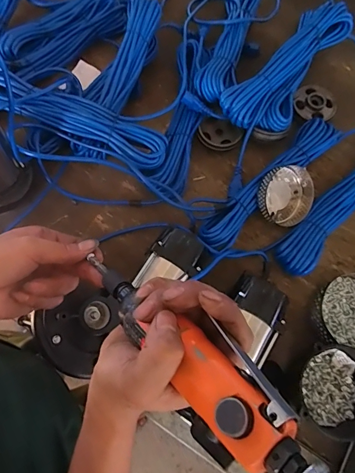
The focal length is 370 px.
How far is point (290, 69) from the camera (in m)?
0.68
